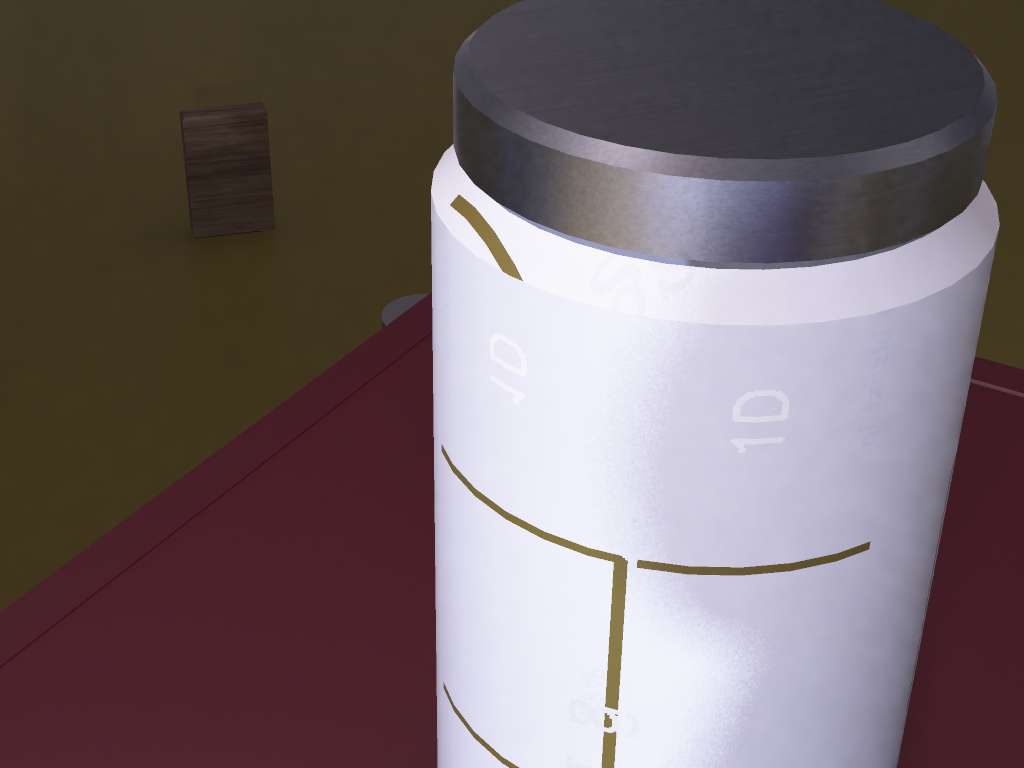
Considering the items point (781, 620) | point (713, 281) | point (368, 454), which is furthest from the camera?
point (368, 454)

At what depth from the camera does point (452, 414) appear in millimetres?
239

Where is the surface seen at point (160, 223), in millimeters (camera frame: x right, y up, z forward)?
(-656, 300, 3065)

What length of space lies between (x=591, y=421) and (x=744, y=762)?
0.06m

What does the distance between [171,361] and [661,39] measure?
247.4cm

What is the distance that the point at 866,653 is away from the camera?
242 millimetres

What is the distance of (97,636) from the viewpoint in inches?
13.38

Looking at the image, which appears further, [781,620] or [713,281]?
[781,620]

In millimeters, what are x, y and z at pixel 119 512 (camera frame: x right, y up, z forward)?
(-548, -179, 2291)

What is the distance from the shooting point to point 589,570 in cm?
22.8

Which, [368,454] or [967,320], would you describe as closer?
[967,320]

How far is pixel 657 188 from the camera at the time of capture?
199mm

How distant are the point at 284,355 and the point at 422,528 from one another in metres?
2.32

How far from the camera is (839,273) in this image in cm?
20.7

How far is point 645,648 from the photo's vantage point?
0.23 meters

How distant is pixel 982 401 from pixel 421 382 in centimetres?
14.5

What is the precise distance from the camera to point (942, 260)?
0.21 metres

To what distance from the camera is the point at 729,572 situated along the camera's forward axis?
224 mm

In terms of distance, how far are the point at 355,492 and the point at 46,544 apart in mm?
1944

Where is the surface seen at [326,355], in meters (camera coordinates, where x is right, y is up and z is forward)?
(-0.301, 0.046, 2.664)

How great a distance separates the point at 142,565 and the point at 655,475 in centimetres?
17.7

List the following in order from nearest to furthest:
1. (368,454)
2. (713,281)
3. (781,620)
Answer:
1. (713,281)
2. (781,620)
3. (368,454)
